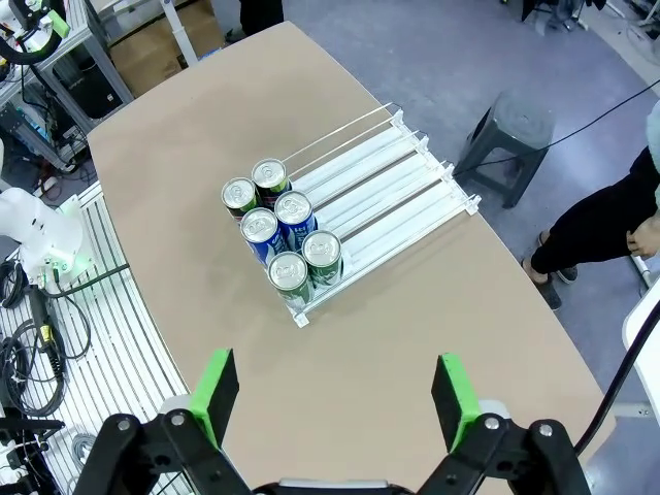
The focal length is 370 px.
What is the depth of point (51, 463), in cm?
62.5
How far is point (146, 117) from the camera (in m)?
0.747
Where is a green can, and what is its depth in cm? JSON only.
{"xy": [322, 246], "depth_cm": 48.4}
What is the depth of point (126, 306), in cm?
74.9
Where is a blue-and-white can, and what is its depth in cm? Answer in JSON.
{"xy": [294, 211], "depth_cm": 49.9}
